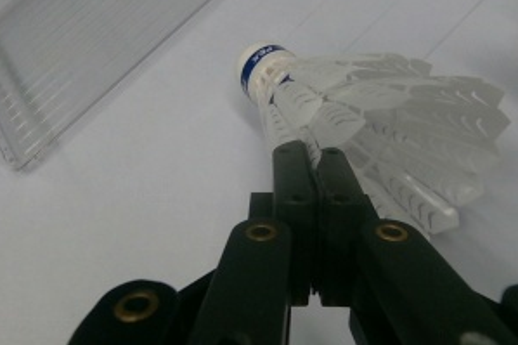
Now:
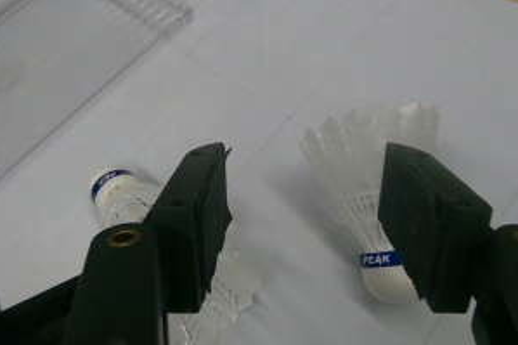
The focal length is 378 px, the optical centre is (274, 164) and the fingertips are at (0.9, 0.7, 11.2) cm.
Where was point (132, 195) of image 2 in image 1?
[293, 74]
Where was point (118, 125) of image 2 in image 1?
[262, 10]
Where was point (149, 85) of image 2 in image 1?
out of view
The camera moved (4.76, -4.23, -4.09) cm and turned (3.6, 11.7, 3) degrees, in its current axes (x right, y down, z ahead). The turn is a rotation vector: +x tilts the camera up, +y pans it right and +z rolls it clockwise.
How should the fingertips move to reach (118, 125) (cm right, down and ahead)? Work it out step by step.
Same point in image 1: (262, 10)
Lens distortion: small
Without the rotation = (262, 10) rotated by (-3.6, -11.7, -3) degrees = (177, 36)
Shift in y = 36 − 125 = -89 px
Pixels from centre = 36 − 164 = -128 px
Depth = (focal length × move down − pixels from centre × move ahead) ÷ shift = (378 × (-4.23) − (-128) × (-4.09)) ÷ (-89) = (-1598.94 − 523.52) ÷ (-89) = -2122.46 ÷ (-89) = 23.8 cm
Right of the camera = (x − centre x) × depth ÷ focal length = (118 − 274) × 23.8 ÷ 378 = -9.8 cm
Down from the camera = (y − centre y) × depth ÷ focal length = (125 − 164) × 23.8 ÷ 378 = -2.5 cm
From the fingertips = (right, down, depth) − fingertips = (-9.8, -2.5, 23.8) − (0.9, 0.7, 11.2) = (-10.7, -3.2, 12.6) cm
Between the fingers? no
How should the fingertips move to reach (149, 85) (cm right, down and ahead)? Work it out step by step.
Same point in image 1: out of view, so can't triangulate
Estimated depth ≈ 24.9 cm
Right of the camera = (x − centre x) × depth ÷ focal length = (149 − 274) × 24.9 ÷ 378 = -8.2 cm
Down from the camera = (y − centre y) × depth ÷ focal length = (85 − 164) × 24.9 ÷ 378 = -5.2 cm
From the fingertips = (right, down, depth) − fingertips = (-8.2, -5.2, 24.9) − (0.9, 0.7, 11.2) = (-9.1, -5.9, 13.7) cm
Between the fingers? no
